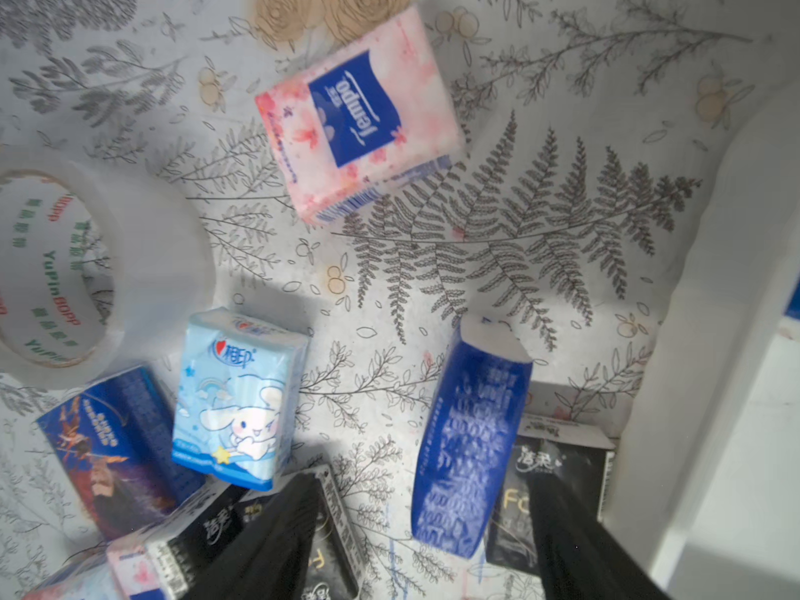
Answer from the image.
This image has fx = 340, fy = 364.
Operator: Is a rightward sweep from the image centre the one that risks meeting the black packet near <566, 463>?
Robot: Yes
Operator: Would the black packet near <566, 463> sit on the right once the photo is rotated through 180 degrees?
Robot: No
